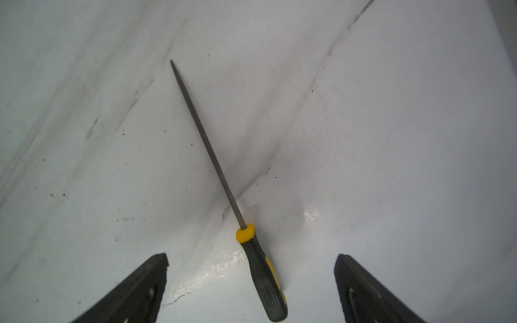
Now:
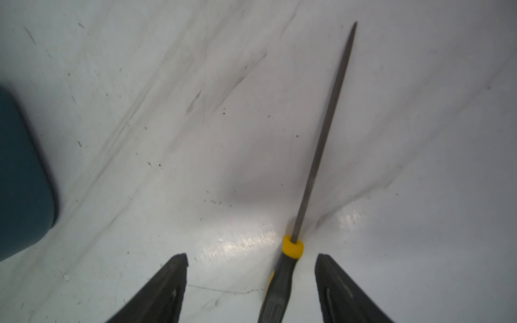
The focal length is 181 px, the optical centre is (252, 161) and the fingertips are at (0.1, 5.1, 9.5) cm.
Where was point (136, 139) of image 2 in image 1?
[34, 173]
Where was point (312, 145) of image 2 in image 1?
[205, 150]
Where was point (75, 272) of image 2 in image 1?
out of view
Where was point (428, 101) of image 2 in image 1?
[279, 104]
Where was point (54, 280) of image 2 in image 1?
out of view
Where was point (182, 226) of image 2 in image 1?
[98, 253]
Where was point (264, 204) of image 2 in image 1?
[176, 210]
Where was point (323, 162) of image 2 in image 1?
[217, 162]
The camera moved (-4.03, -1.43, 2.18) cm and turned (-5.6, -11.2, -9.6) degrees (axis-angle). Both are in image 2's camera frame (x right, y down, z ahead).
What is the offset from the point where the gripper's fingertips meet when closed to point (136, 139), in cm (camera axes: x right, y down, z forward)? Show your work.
In image 1: (34, 173)
Lens distortion: small
With the camera's turn undone = (34, 173) rotated by (5.6, 11.2, 9.6) degrees = (106, 127)
Parallax in x = 106 − 136 = -30 px
Pixels from centre = 106 − 252 = -146 px
Depth = (focal length × move right − pixels from centre × move ahead) / parallax = (181 × (-4.03) − (-146) × 2.18) / (-30) = (-729.43 − (-318.28)) / (-30) = -411.15 / (-30) = 13.7 cm
Right of the camera = (x − centre x) × depth / focal length = (136 − 252) × 13.7 / 181 = -8.8 cm
Down from the camera = (y − centre y) × depth / focal length = (139 − 161) × 13.7 / 181 = -1.7 cm
From the fingertips = (right, down, depth) − fingertips = (-8.8, -1.7, 13.7) − (0.1, 5.1, 9.5) = (-8.9, -6.8, 4.2) cm
Is that point where the fingertips would close? no
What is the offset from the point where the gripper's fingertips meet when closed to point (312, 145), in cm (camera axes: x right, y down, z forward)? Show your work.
In image 1: (205, 150)
Lens distortion: small
With the camera's turn undone = (205, 150) rotated by (5.6, 11.2, 9.6) degrees = (245, 128)
Parallax in x = 245 − 312 = -67 px
Pixels from centre = 245 − 252 = -7 px
Depth = (focal length × move right − pixels from centre × move ahead) / parallax = (181 × (-4.03) − (-7) × 2.18) / (-67) = (-729.43 − (-15.26)) / (-67) = -714.17 / (-67) = 10.7 cm
Right of the camera = (x − centre x) × depth / focal length = (312 − 252) × 10.7 / 181 = 3.5 cm
Down from the camera = (y − centre y) × depth / focal length = (145 − 161) × 10.7 / 181 = -0.9 cm
From the fingertips = (right, down, depth) − fingertips = (3.5, -0.9, 10.7) − (0.1, 5.1, 9.5) = (3.4, -6.0, 1.2) cm
Is that point where the fingertips would close? no
